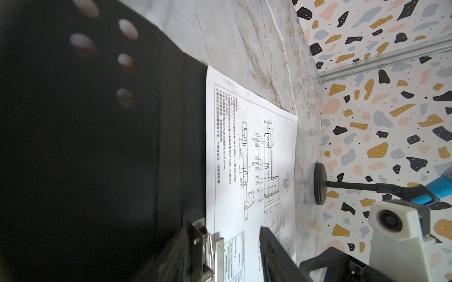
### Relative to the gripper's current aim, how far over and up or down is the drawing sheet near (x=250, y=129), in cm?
Shift it 3.0 cm right and 3.0 cm up.

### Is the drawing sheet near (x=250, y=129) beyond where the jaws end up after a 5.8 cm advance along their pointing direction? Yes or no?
Yes

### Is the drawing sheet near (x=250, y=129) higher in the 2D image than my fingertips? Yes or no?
Yes.

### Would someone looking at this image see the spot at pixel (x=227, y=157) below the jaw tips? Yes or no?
No.

